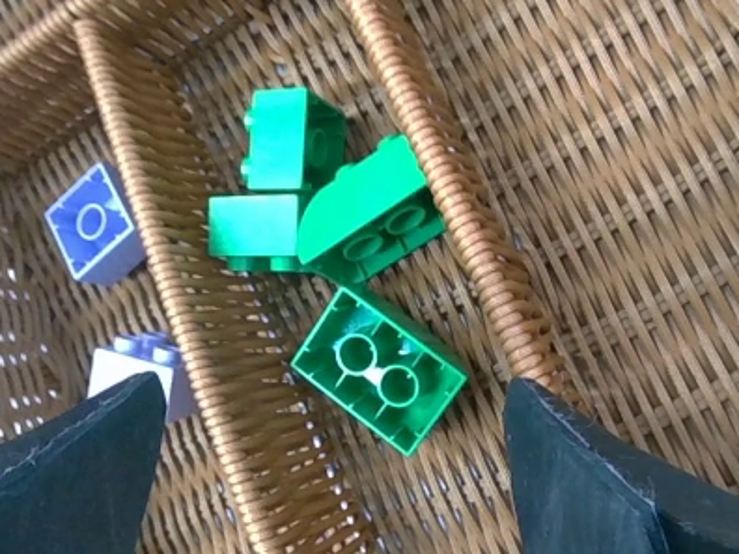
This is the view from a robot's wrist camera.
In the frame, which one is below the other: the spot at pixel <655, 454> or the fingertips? the spot at pixel <655, 454>
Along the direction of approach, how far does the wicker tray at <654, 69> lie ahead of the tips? 115 mm
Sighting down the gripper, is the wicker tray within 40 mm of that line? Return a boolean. false
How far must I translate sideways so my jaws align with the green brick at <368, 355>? 9 mm right
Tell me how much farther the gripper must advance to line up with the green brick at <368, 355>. 54 mm
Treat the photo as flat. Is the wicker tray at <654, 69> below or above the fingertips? above
